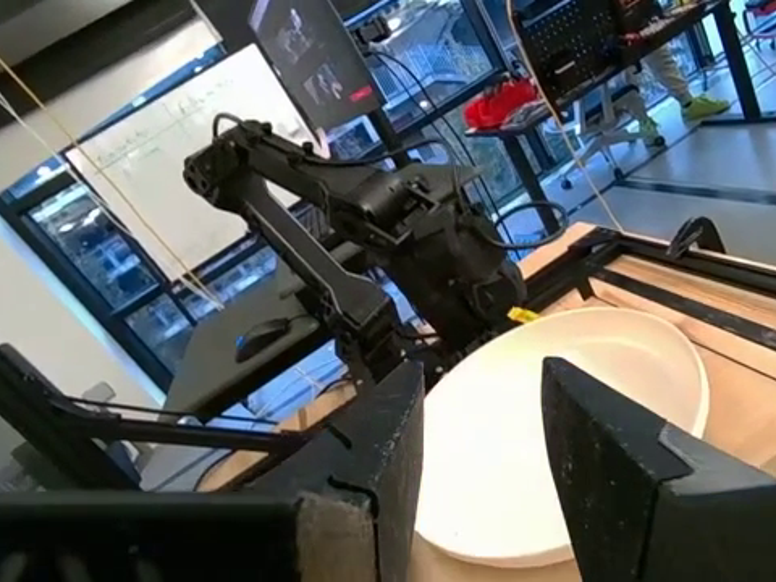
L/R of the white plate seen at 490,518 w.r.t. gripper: right
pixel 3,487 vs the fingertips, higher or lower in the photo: lower
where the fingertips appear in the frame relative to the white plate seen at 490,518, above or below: above
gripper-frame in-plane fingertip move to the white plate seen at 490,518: right by 17 mm, down by 146 mm
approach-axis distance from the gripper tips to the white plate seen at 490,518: 113 mm
